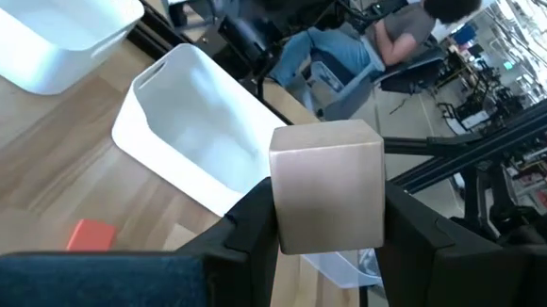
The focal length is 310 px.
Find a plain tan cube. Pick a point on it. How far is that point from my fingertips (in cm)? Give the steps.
Where the fingertips would meet: at (325, 193), depth ≈ 11.0 cm
Plain tan cube: at (327, 164), depth ≈ 8.4 cm
Ahead = object depth - fingertip depth = 8.4 - 11.0 = -2.6 cm
Right of the fingertips ≈ -0.2 cm
Down from the fingertips ≈ -1.2 cm
Total distance = sqrt(ahead^2 + right^2 + down^2) = sqrt((-2.6)^2 + (-0.2)^2 + (-1.2)^2) = 2.9 cm
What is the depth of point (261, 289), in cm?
7.6
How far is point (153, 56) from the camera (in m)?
0.442
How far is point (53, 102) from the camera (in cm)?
31.3
